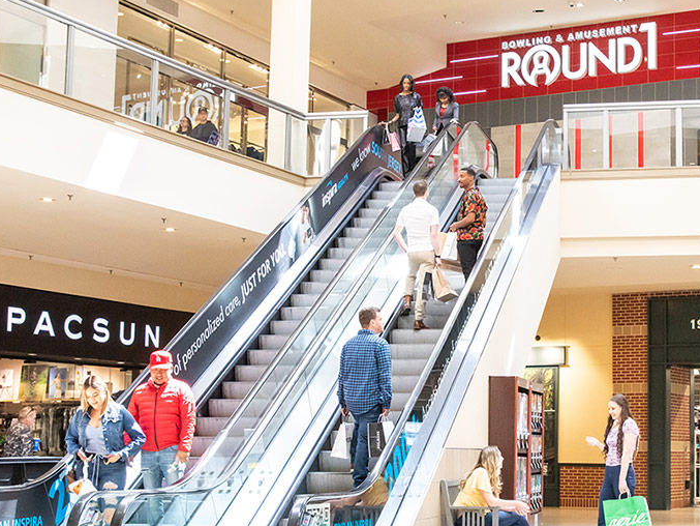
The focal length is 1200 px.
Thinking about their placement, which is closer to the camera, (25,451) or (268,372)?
(268,372)

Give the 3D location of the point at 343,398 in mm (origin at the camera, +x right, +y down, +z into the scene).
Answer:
(-44, 1015, 9078)

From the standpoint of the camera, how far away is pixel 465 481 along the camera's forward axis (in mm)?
9192

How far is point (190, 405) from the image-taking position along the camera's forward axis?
29.5 ft

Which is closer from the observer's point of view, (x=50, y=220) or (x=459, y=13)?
(x=50, y=220)

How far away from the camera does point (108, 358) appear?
60.8ft

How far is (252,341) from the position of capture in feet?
38.5

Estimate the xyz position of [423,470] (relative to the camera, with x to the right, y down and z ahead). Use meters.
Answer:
(0.54, 1.52, 8.80)

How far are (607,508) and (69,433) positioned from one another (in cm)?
409

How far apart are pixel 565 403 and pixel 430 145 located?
7.40m

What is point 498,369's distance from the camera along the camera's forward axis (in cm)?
1167

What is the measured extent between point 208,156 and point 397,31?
32.1 ft

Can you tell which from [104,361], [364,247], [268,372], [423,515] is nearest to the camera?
[423,515]

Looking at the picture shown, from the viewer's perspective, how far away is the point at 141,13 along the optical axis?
20.6 meters

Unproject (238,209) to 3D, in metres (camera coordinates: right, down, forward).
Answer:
(-1.33, -0.64, 14.60)

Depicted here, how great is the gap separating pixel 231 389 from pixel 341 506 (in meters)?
3.75

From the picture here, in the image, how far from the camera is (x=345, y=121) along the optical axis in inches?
646

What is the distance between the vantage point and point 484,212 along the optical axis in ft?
41.3

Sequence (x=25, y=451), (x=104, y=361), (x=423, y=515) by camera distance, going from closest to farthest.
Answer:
(x=423, y=515) → (x=25, y=451) → (x=104, y=361)

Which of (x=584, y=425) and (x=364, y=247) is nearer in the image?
(x=364, y=247)

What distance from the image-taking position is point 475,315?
1128cm

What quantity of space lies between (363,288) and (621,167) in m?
5.69

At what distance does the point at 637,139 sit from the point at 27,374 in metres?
9.18
